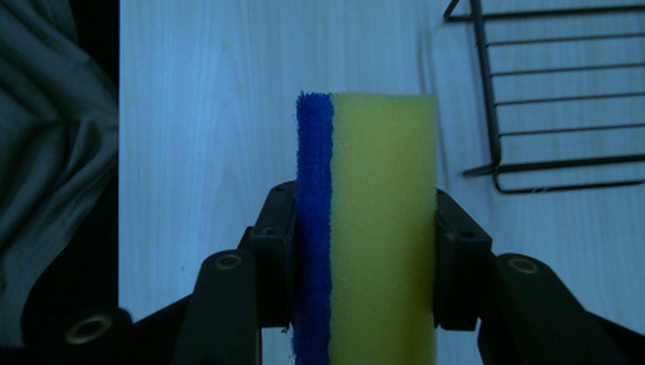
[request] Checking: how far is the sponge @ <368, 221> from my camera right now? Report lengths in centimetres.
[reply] 8 cm.
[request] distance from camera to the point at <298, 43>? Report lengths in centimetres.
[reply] 22 cm.
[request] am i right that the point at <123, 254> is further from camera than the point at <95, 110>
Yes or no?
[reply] No.
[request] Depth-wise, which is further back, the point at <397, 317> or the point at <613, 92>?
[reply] The point at <613, 92>.
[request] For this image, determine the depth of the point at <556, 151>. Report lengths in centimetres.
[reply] 22 cm.
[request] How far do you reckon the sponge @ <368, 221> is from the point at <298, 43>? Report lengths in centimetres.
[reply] 18 cm.
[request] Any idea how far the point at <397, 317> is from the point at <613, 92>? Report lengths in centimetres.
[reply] 25 cm.
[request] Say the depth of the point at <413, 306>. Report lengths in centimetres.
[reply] 8 cm.
